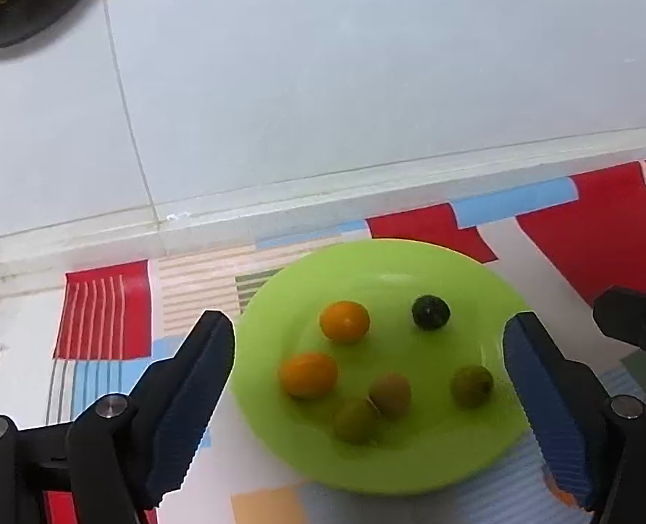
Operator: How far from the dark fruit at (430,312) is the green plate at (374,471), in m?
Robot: The distance is about 0.123 meters.
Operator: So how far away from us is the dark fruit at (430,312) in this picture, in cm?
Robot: The depth is 31.2 centimeters.
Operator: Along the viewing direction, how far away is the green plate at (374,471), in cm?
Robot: 24.1 centimeters.
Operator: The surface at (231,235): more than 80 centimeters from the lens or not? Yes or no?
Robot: No
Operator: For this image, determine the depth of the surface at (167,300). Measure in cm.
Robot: Approximately 36.5 centimeters.
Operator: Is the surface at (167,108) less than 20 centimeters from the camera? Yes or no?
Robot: No
